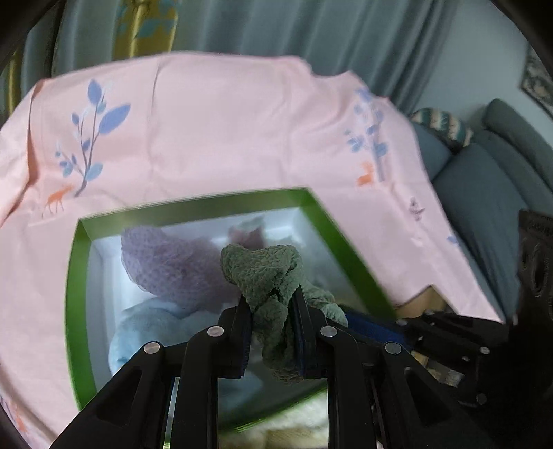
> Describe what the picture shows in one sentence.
A black gripper pinches a crumpled green cloth above a green-rimmed bin of other bunched-up cloths, set on a pink patterned tablecloth with a dark sofa behind.
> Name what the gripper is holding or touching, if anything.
A crumpled green cloth
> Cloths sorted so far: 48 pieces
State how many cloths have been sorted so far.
48 pieces
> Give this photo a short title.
Gripper lifting a green cloth
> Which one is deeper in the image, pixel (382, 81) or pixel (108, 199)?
Pixel (382, 81) is further away.
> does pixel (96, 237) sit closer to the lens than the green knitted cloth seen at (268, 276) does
No.
